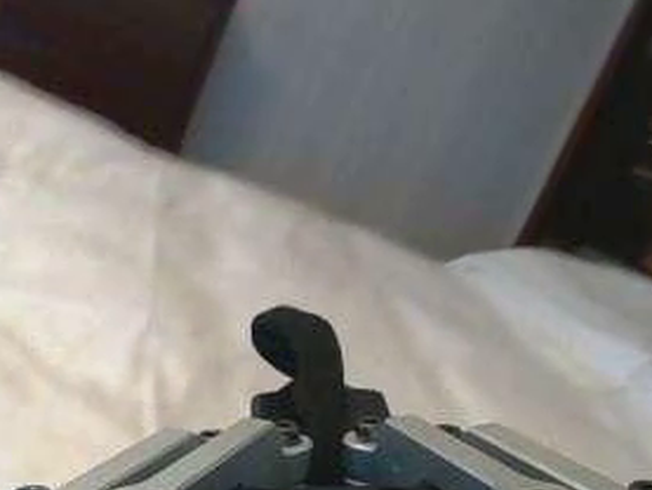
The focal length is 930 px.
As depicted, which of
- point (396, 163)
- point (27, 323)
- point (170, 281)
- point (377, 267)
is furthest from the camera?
point (396, 163)

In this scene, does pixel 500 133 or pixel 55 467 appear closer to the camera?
pixel 55 467

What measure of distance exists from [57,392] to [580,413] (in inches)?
29.63

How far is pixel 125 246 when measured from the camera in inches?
42.45

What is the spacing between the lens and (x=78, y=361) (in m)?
0.801

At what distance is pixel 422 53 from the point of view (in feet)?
12.119

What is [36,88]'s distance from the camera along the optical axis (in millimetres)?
2961

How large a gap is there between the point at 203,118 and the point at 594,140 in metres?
1.578

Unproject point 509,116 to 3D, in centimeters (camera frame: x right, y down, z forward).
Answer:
(74.9, -53.2, 386.2)

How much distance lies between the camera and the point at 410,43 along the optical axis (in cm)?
367.3

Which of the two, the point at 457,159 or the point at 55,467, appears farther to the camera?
the point at 457,159

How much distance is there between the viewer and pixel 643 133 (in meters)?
3.759

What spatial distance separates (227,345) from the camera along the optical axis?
3.153 ft

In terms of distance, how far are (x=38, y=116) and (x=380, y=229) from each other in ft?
8.385

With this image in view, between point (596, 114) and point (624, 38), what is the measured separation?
0.315 meters

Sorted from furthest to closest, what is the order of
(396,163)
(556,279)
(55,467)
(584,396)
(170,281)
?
(396,163) > (556,279) > (584,396) > (170,281) > (55,467)

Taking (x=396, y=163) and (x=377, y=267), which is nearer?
(x=377, y=267)

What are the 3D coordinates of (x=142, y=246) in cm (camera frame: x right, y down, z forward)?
(-22.0, 0.1, 110.2)

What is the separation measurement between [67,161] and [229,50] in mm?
2311

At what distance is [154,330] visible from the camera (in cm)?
89.8

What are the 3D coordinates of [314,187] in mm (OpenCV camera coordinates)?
(-52, -239, 3795)

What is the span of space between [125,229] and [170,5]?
6.543 feet

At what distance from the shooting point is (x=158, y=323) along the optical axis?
92.1cm
